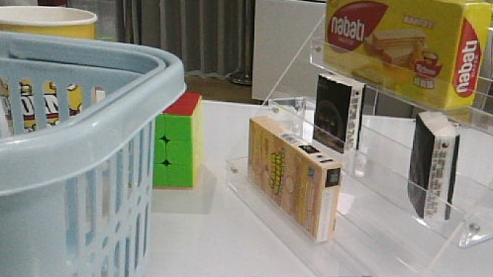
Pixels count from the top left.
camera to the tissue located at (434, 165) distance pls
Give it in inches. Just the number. 14.7
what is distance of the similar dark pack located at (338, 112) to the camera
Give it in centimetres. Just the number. 49.9
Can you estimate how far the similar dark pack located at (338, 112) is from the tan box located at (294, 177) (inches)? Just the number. 3.2
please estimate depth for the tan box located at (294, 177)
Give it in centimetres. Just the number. 49.1
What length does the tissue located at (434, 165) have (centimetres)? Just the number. 8.3
